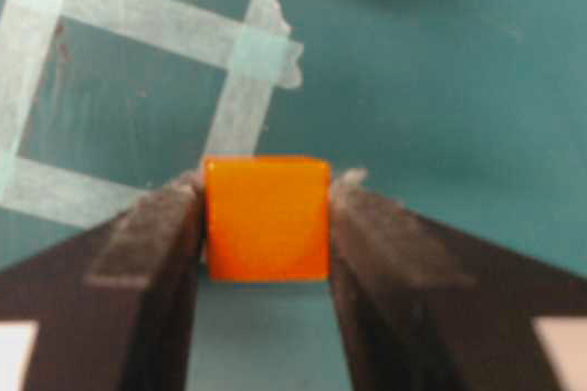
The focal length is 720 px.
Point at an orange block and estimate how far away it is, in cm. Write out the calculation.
Location: (266, 220)
Edges: (267, 156), (267, 282)
Size in pixels = 282 - 156 = 126 px
Physical size ≈ 2.6 cm
Depth = focal length · physical size / size in pixels = 720 · 2.6 / 126 = 14.9 cm
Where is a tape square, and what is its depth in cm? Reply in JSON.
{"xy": [117, 106], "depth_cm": 16.3}
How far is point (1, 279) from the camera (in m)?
0.092
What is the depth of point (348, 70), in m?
0.175
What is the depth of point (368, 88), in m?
0.177
